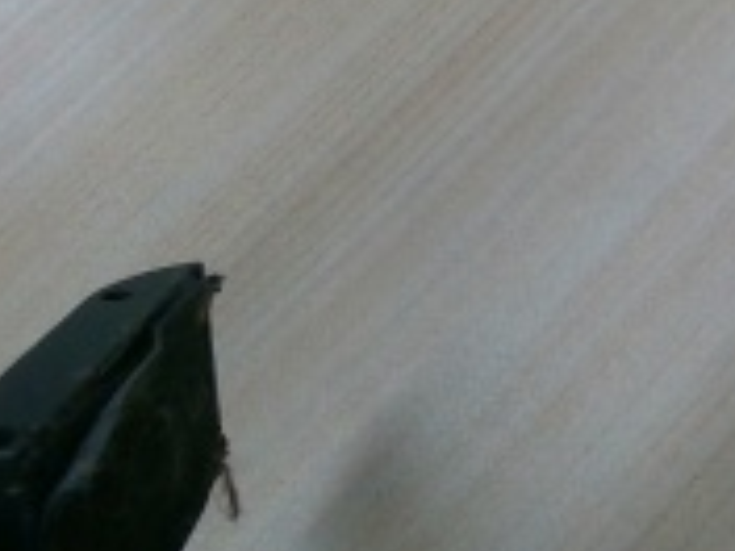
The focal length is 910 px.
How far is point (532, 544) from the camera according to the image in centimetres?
11.4

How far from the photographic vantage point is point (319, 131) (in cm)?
14.7

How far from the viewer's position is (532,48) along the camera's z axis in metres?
0.141

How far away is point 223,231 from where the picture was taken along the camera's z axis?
14.5 cm

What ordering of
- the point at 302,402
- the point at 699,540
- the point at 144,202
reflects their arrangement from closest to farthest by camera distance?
the point at 699,540 → the point at 302,402 → the point at 144,202

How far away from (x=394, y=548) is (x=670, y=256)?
5.4 cm

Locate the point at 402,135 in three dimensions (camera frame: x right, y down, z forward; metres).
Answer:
(0.006, -0.022, 0.142)

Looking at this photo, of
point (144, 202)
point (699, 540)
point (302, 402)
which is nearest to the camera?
point (699, 540)

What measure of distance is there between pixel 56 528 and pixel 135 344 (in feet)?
0.066

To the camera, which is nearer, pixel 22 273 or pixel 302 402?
pixel 302 402

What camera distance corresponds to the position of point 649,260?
0.403ft

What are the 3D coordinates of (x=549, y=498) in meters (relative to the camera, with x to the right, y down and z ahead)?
(0.024, 0.029, 0.116)

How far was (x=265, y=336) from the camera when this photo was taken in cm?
13.7

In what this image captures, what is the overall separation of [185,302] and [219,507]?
46 millimetres

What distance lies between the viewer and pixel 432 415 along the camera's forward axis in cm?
12.5

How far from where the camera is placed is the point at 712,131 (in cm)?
12.7

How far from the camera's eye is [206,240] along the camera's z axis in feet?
0.478

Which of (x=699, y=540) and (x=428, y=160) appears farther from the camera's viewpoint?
(x=428, y=160)

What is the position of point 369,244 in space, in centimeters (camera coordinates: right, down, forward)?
(0.1, -0.5, 13.7)

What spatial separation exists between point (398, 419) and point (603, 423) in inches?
1.10

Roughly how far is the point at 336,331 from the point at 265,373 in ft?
0.039

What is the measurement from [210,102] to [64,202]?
0.095 feet

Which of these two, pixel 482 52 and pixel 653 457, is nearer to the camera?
pixel 653 457
